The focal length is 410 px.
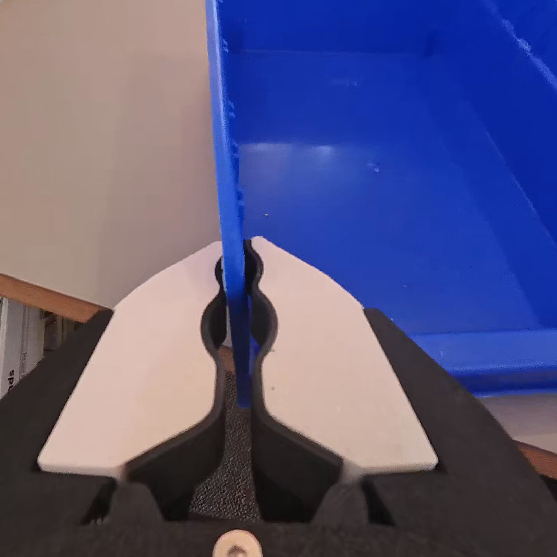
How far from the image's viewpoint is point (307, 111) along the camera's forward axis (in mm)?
287

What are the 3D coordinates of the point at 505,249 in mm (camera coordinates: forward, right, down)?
(245, 127, -17)

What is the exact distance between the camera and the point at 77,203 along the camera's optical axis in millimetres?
220

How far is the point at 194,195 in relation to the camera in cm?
23.6

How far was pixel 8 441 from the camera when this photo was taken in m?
0.063

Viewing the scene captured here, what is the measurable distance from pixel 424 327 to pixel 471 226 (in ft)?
0.261

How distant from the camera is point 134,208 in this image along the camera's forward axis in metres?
0.224

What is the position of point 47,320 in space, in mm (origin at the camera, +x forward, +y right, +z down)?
(367, -219, 39)

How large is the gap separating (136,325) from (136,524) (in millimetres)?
45

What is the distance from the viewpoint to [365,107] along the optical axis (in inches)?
11.72

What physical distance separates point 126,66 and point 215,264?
25.8 cm

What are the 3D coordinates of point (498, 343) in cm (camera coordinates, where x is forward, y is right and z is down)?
(15.1, 7.6, 2.2)

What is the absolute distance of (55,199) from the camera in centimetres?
22.0

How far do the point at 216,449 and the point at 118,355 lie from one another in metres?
0.027

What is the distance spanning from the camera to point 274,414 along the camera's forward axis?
7.1 cm

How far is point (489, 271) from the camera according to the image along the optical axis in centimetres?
23.5

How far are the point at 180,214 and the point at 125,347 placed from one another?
0.508 ft
